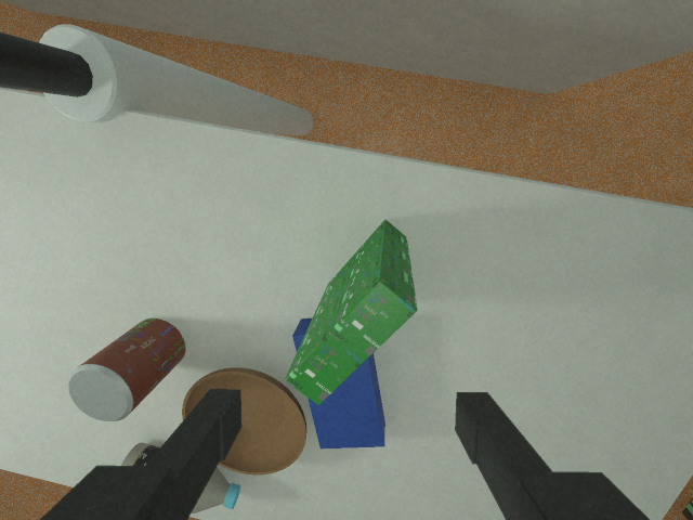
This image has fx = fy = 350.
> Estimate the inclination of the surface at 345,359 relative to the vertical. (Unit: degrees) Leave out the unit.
90
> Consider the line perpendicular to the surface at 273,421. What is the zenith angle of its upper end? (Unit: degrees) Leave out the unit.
0
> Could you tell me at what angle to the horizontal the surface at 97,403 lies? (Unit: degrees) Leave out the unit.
0
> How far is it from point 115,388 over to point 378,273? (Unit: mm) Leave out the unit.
321
